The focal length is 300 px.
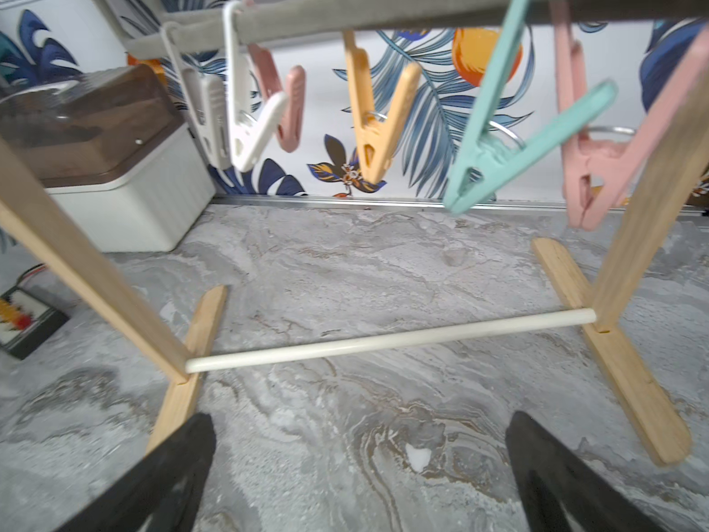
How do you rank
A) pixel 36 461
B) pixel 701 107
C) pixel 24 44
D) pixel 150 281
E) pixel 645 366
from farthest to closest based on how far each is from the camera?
pixel 24 44
pixel 150 281
pixel 36 461
pixel 645 366
pixel 701 107

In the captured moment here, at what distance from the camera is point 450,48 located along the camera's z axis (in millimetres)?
351

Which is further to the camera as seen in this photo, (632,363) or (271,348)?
(271,348)

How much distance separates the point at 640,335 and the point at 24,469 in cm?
61.9

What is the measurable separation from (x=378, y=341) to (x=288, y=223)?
0.26 metres

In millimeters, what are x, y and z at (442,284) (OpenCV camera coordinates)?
(109, 21, 368)

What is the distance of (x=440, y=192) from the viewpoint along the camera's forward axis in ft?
1.62

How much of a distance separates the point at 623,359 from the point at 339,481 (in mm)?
270

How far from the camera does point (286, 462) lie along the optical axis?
0.27 metres

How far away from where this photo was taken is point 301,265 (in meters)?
0.43

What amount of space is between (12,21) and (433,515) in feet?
2.82

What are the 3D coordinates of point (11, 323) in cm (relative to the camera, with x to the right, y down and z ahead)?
(-47.6, 7.5, 43.3)

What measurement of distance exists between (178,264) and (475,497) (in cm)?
48.0

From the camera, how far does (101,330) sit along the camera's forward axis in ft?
1.38

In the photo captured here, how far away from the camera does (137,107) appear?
0.44 meters

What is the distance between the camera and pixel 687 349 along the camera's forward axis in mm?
271

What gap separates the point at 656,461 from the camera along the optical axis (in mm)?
226

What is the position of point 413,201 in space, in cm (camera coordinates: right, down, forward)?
(10.1, -10.2, 50.8)

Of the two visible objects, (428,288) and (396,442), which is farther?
(428,288)

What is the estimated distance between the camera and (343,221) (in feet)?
1.58

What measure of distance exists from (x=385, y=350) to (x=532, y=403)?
0.14 metres

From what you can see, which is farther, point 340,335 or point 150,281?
point 150,281

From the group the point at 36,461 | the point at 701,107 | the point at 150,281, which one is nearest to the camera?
the point at 701,107
